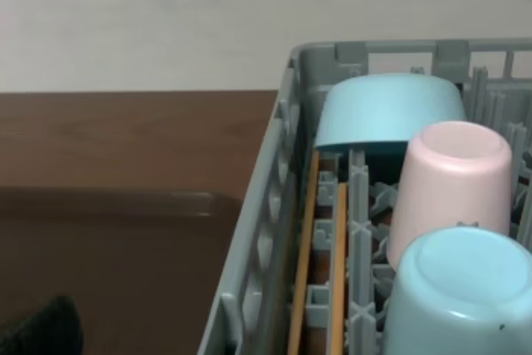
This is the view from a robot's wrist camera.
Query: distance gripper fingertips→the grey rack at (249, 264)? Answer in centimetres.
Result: About 13.1 cm from the grey rack.
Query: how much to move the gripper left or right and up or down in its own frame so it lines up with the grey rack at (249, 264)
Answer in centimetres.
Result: Move the gripper 2.9 cm left and 6.7 cm down.
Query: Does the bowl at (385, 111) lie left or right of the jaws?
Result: Right, as far as I can tell.
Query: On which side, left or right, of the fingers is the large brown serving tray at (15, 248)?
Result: Left, I think.
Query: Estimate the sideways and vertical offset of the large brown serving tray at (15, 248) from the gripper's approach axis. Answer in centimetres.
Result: You'd move 23.2 cm left and 15.3 cm down.
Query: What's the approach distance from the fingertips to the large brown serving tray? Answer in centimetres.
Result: That'd be 24.2 cm.
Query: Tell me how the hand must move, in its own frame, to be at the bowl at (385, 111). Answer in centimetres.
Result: Measured from the fingertips in gripper coordinates, the bowl at (385, 111) lies 4.7 cm right, 3.8 cm down and 23.6 cm forward.
